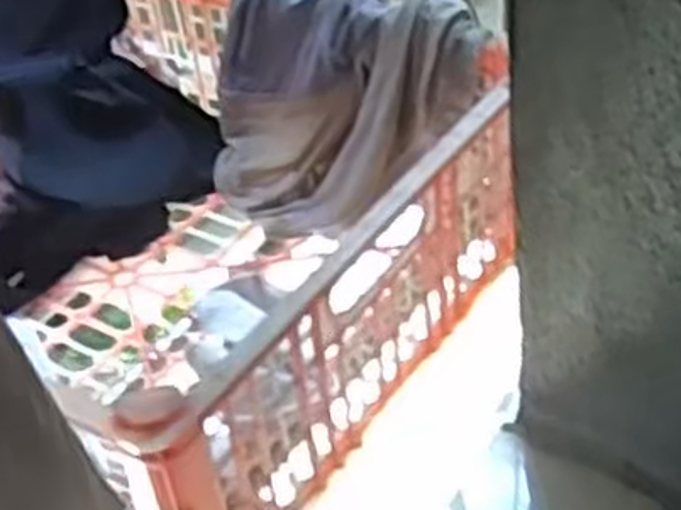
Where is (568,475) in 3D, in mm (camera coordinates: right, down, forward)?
(117, 113, 594)

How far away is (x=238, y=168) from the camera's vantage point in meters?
0.80

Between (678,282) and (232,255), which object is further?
(232,255)

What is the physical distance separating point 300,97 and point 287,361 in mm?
268

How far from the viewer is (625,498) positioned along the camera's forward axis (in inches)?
22.62

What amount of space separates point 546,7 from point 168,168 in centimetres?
43.6

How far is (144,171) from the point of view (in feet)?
2.73

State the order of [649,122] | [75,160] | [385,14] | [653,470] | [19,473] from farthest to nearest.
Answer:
[75,160] → [385,14] → [653,470] → [649,122] → [19,473]

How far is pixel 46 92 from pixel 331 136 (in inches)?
8.10

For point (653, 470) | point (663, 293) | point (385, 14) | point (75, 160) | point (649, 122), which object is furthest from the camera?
point (75, 160)

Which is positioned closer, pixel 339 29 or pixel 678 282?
pixel 678 282

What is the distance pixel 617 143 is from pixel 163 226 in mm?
420

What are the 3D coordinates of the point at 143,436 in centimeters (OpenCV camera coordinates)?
(-8.2, 7.5, 49.1)

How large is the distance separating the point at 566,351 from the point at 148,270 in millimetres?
330

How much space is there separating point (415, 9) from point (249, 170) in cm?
16.7

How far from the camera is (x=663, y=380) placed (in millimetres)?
529

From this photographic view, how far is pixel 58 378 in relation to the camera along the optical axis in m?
0.71

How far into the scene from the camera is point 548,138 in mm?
493

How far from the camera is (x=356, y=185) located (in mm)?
770

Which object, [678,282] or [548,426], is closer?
[678,282]

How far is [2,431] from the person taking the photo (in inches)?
11.77

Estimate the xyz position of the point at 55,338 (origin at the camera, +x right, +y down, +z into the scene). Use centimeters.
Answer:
(-17.9, 5.2, 74.1)

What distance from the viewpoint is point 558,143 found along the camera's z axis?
1.611 ft
